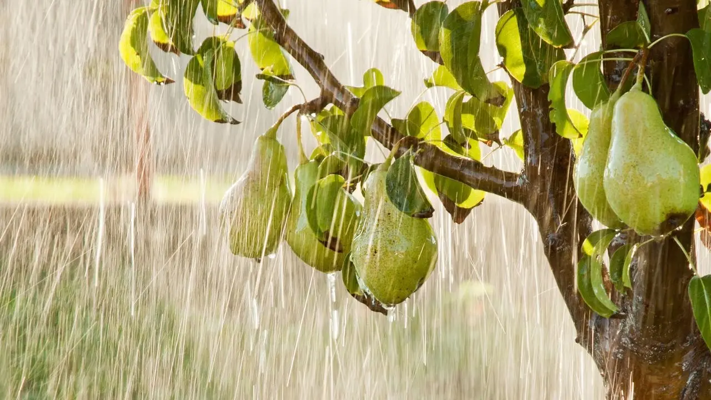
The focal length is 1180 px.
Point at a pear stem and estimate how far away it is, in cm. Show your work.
Pixel: (299, 141)
Edges: (297, 114), (303, 163)
Apparent size = √((303 - 297)² + (163 - 114)²) = 49 px
Actual size ≈ 3.4 cm
Distance = focal length · actual size / apparent size = 1180 · 3.4 / 49 = 81.9 cm
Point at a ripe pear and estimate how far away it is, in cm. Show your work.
Pixel: (649, 168)
Edges: (630, 90), (664, 233)
Apparent size = √((664 - 630)² + (233 - 90)²) = 147 px
Actual size ≈ 8.3 cm
Distance = focal length · actual size / apparent size = 1180 · 8.3 / 147 = 66.6 cm
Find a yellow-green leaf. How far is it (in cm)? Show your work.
Pixel: (139, 47)
Edges: (131, 12), (150, 81)
Apparent size = √((150 - 131)² + (81 - 12)²) = 72 px
Actual size ≈ 5.5 cm
Distance = focal length · actual size / apparent size = 1180 · 5.5 / 72 = 90.1 cm
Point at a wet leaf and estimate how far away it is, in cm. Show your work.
Pixel: (525, 50)
Edges: (502, 15), (545, 81)
Apparent size = √((545 - 502)² + (81 - 15)²) = 79 px
Actual size ≈ 5.4 cm
Distance = focal length · actual size / apparent size = 1180 · 5.4 / 79 = 80.7 cm
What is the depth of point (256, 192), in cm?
81.7
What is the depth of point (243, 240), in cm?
80.7
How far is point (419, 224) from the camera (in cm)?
76.9
